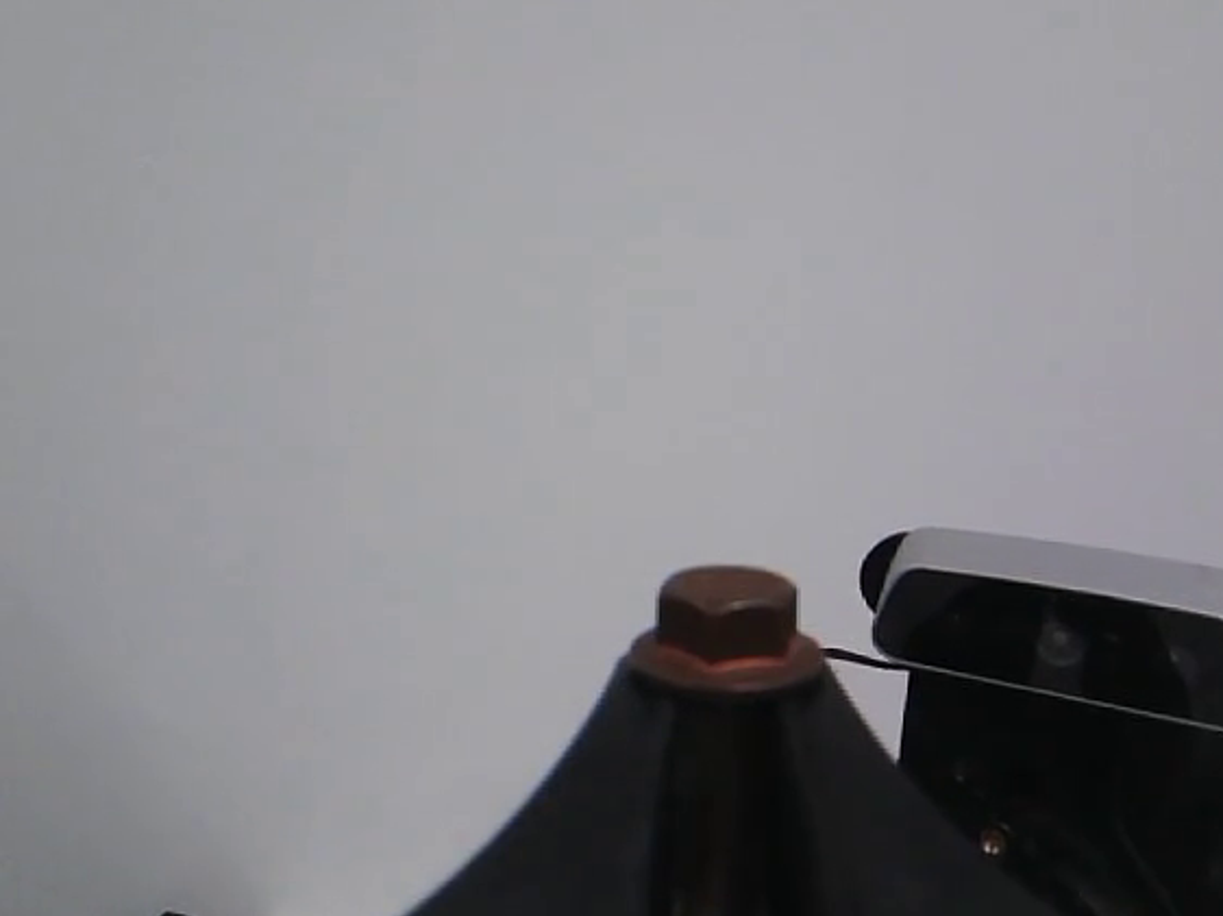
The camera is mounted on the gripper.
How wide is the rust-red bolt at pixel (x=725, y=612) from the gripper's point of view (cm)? 1.4 cm
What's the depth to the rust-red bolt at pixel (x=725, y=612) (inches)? 4.1 in
